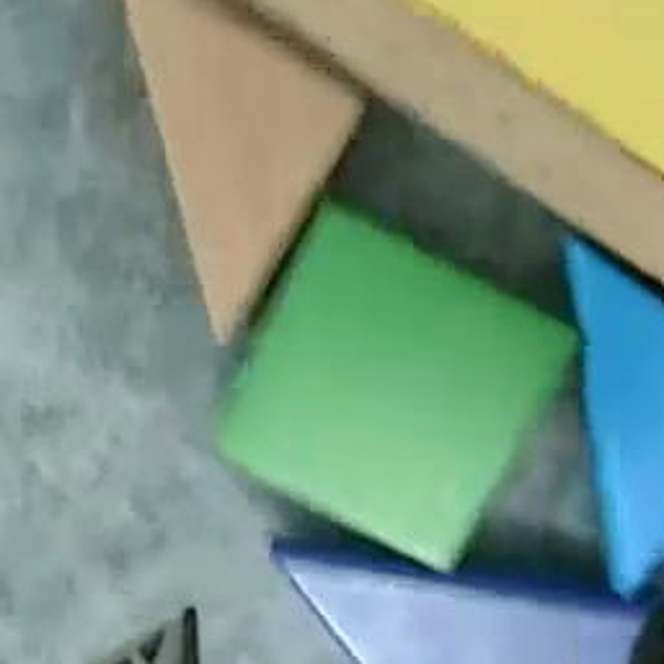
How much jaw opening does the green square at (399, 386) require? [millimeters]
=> roughly 36 millimeters
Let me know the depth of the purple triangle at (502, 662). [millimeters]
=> roughly 159 millimeters
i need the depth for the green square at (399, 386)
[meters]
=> roughly 0.144 meters
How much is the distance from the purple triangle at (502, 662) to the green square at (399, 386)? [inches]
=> roughly 1.7 inches
